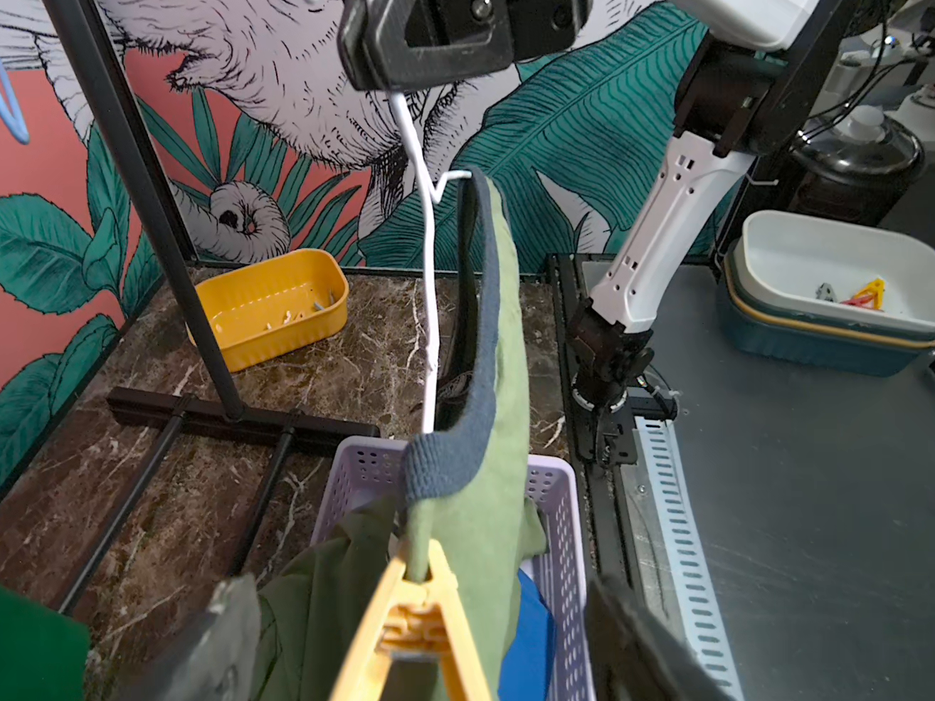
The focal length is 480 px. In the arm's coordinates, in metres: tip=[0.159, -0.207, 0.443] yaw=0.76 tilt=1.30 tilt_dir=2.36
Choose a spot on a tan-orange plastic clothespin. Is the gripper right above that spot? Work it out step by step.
Tan-orange plastic clothespin: pixel (412, 645)
Going straight down, the gripper lands at: (420, 618)
Error right in the picture ≈ -0.002 m
Error up in the picture ≈ -0.004 m
Picture right, in the arm's axes = (cos(yaw), sin(yaw)) = (cos(0.76), sin(0.76)) = (0.725, 0.689)
Picture up, in the arm's axes = (-sin(yaw), cos(yaw)) = (-0.689, 0.725)
Move = error right × picture right + error up × picture up = -0.002 × (0.725, 0.689) + (-0.004) × (-0.689, 0.725) = (0.001, -0.004) m
Target = tip + move = (0.159, -0.207) + (0.001, -0.004) = (0.160, -0.211) m
Length of the move = √(0.001² + (-0.004)²) = 0.004 m
Lined up (within 0.02 m)? 0.004 < 0.02, so yes
